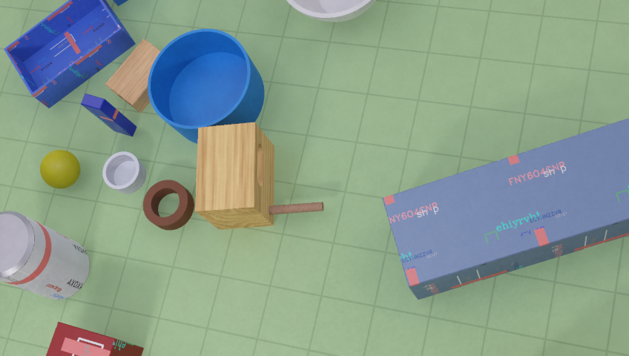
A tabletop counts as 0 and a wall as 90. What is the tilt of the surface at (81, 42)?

0 deg

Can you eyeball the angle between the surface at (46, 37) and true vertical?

0 deg

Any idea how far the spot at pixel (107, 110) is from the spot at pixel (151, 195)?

10 centimetres

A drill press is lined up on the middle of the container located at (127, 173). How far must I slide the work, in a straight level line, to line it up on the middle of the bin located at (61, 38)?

18 centimetres

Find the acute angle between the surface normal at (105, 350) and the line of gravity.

0 deg

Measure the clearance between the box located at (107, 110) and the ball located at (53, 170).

5 centimetres

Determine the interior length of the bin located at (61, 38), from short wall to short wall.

12 centimetres

